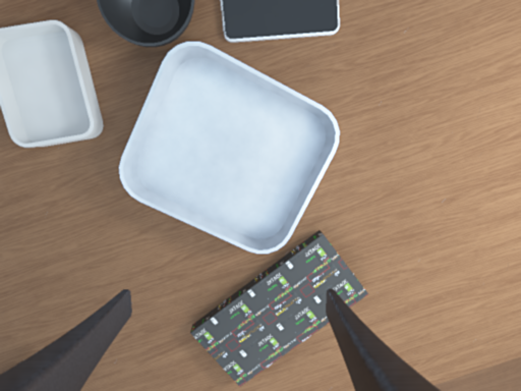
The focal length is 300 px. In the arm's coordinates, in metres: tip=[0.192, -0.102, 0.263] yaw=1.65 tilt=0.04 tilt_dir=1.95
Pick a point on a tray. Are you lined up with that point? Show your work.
Tray: at (47, 86)
Spot straight below the gripper: (240, 182)
Gap right in the picture ~ -0.259 m
Gap up in the picture ~ 0.134 m
Picture right, in the arm's axes = (cos(yaw), sin(yaw)) = (cos(1.65), sin(1.65)) = (-0.079, 0.997)
Picture up, in the arm's axes = (-sin(yaw), cos(yaw)) = (-0.997, -0.079)
Move = gap right * picture right + gap up * picture up = -0.259 * (-0.079, 0.997) + 0.134 * (-0.997, -0.079) = (-0.113, -0.269) m
Goal = tip + move = (0.192, -0.102) + (-0.113, -0.269) = (0.079, -0.371) m
Distance to move = sqrt((-0.113)**2 + (-0.269)**2) = 0.292 m
Lined up (within 0.02 m)? 0.292 >= 0.02, so no
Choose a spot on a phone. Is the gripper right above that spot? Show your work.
Phone: at (278, 18)
Spot straight below the gripper: (240, 182)
Gap right in the picture ~ 0.053 m
Gap up in the picture ~ 0.223 m
Picture right, in the arm's axes = (cos(yaw), sin(yaw)) = (cos(1.65), sin(1.65)) = (-0.079, 0.997)
Picture up, in the arm's axes = (-sin(yaw), cos(yaw)) = (-0.997, -0.079)
Move = gap right * picture right + gap up * picture up = 0.053 * (-0.079, 0.997) + 0.223 * (-0.997, -0.079) = (-0.227, 0.035) m
Goal = tip + move = (0.192, -0.102) + (-0.227, 0.035) = (-0.035, -0.067) m
Distance to move = sqrt((-0.227)**2 + 0.035**2) = 0.230 m
Lined up (within 0.02 m)? 0.230 >= 0.02, so no
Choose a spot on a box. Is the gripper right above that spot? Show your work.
Box: at (277, 309)
Spot straight below the gripper: (240, 182)
Gap right in the picture ~ 0.054 m
Gap up in the picture ~ -0.190 m
Picture right, in the arm's axes = (cos(yaw), sin(yaw)) = (cos(1.65), sin(1.65)) = (-0.079, 0.997)
Picture up, in the arm's axes = (-sin(yaw), cos(yaw)) = (-0.997, -0.079)
Move = gap right * picture right + gap up * picture up = 0.054 * (-0.079, 0.997) + (-0.190) * (-0.997, -0.079) = (0.185, 0.069) m
Goal = tip + move = (0.192, -0.102) + (0.185, 0.069) = (0.377, -0.033) m
Distance to move = sqrt(0.185**2 + 0.069**2) = 0.197 m
Lined up (within 0.02 m)? 0.197 >= 0.02, so no
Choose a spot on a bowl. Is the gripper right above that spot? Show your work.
Bowl: at (148, 19)
Spot straight below the gripper: (240, 182)
Gap right in the picture ~ -0.120 m
Gap up in the picture ~ 0.219 m
Picture right, in the arm's axes = (cos(yaw), sin(yaw)) = (cos(1.65), sin(1.65)) = (-0.079, 0.997)
Picture up, in the arm's axes = (-sin(yaw), cos(yaw)) = (-0.997, -0.079)
Move = gap right * picture right + gap up * picture up = -0.120 * (-0.079, 0.997) + 0.219 * (-0.997, -0.079) = (-0.209, -0.137) m
Goal = tip + move = (0.192, -0.102) + (-0.209, -0.137) = (-0.017, -0.239) m
Distance to move = sqrt((-0.209)**2 + (-0.137)**2) = 0.250 m
Lined up (within 0.02 m)? 0.250 >= 0.02, so no
